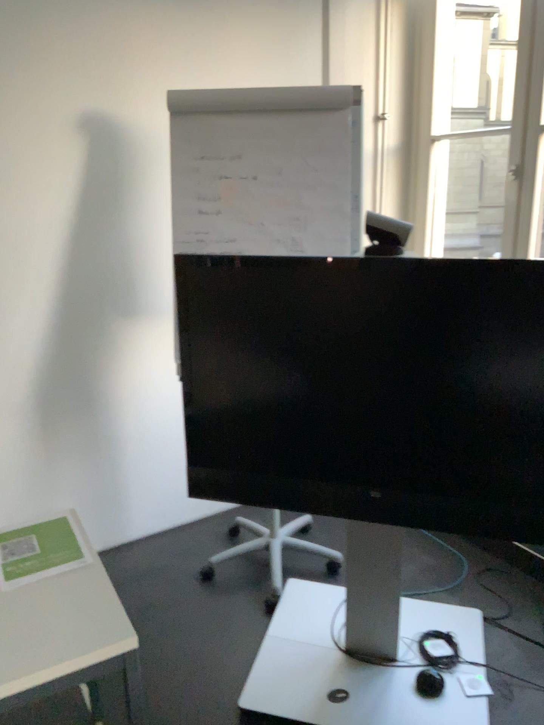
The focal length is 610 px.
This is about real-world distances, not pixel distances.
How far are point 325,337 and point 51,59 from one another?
1.48m

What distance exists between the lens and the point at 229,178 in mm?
2299

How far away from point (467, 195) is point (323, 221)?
5.21 ft

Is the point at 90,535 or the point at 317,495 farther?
the point at 90,535

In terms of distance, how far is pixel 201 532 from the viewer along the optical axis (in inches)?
113

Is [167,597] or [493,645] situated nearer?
[493,645]

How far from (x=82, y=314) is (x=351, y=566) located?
1.45 meters

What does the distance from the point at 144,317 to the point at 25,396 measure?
594 mm

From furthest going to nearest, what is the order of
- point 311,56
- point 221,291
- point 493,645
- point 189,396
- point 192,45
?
point 311,56
point 192,45
point 493,645
point 189,396
point 221,291

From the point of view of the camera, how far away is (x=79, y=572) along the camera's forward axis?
1.42 meters

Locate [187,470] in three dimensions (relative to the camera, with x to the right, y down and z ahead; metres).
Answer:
(-0.29, 0.40, 2.11)

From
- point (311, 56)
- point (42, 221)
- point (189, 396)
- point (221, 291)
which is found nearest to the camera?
point (221, 291)

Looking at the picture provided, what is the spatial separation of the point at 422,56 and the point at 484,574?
244cm

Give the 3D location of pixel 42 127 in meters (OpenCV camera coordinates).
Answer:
(-0.85, -0.85, 2.28)

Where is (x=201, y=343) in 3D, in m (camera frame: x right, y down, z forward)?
(-0.22, -0.04, 1.95)

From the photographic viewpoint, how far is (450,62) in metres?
3.22

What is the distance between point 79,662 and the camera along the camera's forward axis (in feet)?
3.87

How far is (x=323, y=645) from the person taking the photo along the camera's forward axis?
6.98 ft

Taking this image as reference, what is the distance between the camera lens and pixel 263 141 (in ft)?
7.48

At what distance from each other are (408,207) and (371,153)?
1.15 ft

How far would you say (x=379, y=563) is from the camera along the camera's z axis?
1991mm

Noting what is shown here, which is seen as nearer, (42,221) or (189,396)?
(189,396)

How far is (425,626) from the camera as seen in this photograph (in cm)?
222
